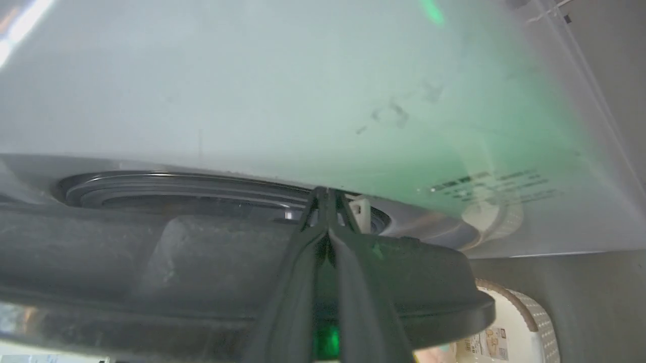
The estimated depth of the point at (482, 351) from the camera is 43.1 centimeters.
